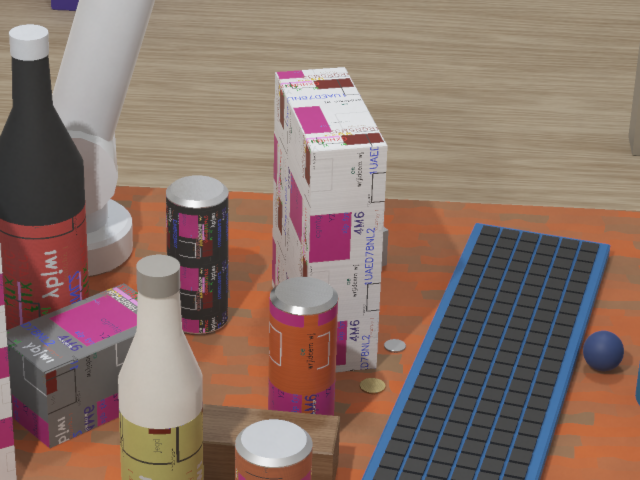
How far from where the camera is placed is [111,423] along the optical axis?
1.52 m

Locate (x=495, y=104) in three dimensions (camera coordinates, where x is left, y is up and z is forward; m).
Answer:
(-0.377, 0.291, 4.028)

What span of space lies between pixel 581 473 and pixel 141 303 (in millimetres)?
403

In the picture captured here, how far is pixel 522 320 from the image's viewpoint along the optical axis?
1639 millimetres

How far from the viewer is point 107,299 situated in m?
1.55

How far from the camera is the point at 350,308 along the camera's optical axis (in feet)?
5.12

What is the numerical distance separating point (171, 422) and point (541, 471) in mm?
319

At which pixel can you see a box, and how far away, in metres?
[330,201], 1.505 metres

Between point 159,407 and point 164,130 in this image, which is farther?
point 164,130

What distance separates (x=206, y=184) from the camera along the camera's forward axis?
1594 mm

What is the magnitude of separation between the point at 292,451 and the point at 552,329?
16.94 inches

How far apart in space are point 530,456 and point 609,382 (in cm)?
15.4

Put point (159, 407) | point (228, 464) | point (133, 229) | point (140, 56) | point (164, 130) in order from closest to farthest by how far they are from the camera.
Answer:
point (159, 407) → point (228, 464) → point (133, 229) → point (164, 130) → point (140, 56)

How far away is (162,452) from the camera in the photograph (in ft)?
4.37

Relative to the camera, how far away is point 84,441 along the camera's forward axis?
149.8cm

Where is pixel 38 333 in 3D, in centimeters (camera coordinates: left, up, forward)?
(22.5, -7.5, 149.9)

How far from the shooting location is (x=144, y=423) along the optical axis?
1.32 metres
